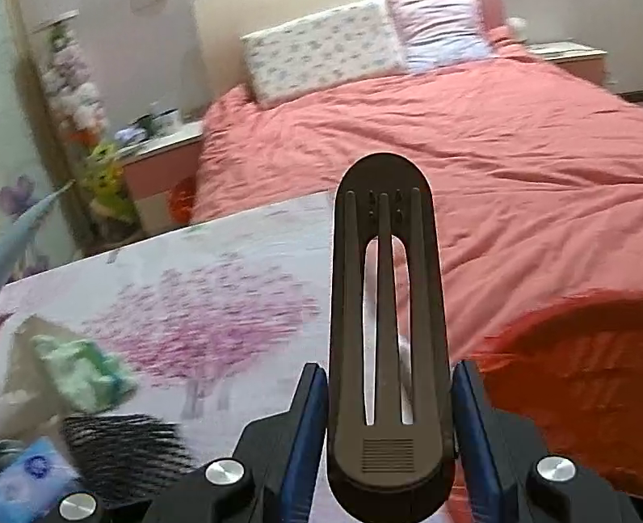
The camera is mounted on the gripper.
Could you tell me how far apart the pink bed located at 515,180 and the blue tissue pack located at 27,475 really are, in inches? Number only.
42
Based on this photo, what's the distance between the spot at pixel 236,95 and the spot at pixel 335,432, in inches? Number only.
82
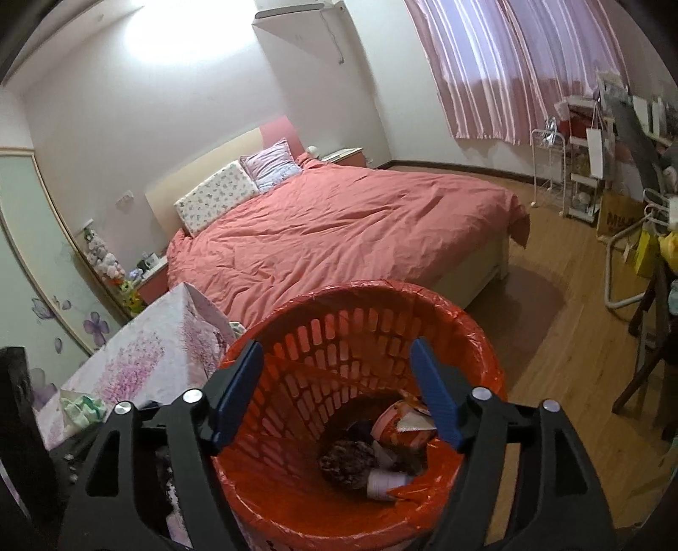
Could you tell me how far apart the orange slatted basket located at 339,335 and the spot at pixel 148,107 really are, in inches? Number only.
97
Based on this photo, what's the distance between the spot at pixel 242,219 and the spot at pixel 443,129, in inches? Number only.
79
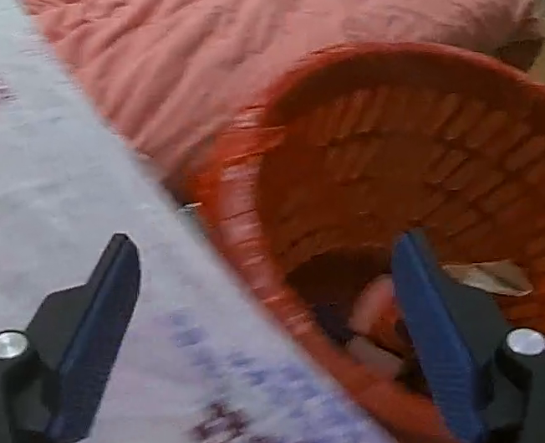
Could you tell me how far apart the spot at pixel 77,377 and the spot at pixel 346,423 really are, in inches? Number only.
5
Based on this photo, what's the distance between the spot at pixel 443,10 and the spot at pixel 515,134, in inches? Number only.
24
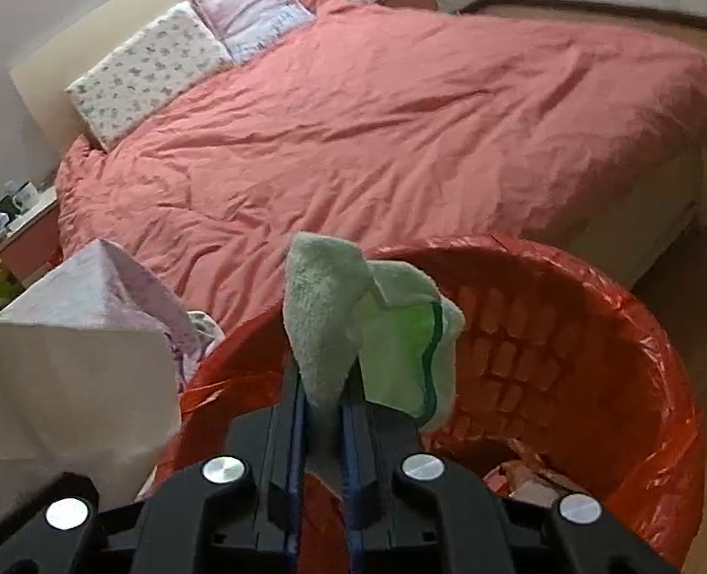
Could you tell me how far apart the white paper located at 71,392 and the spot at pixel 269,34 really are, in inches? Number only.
83
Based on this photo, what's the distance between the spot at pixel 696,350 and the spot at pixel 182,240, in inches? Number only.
42
